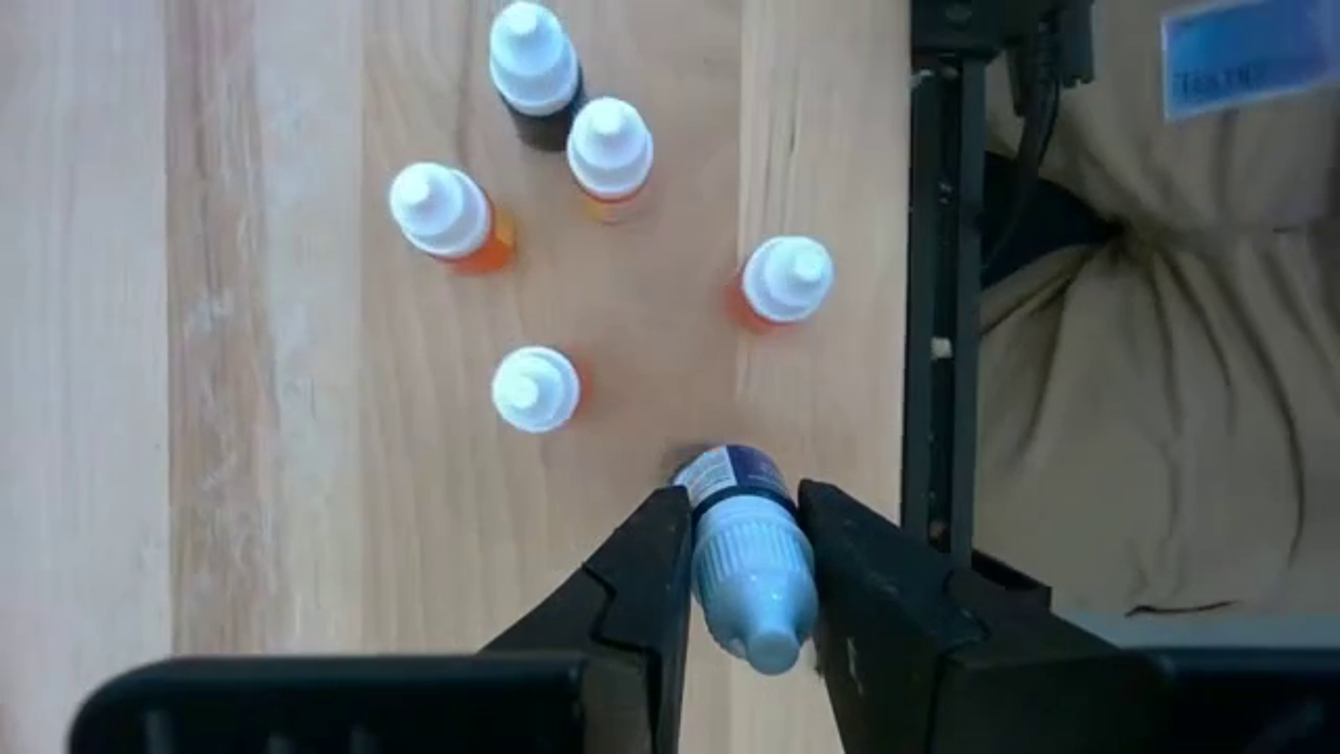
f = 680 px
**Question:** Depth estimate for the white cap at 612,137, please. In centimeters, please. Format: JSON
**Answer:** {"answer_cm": 12.5}

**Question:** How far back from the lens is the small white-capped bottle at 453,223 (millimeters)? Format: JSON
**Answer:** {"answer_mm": 128}

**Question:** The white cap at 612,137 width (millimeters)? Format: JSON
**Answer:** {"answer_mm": 16}

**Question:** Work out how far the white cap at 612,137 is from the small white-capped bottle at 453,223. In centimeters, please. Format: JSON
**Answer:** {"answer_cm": 3.4}

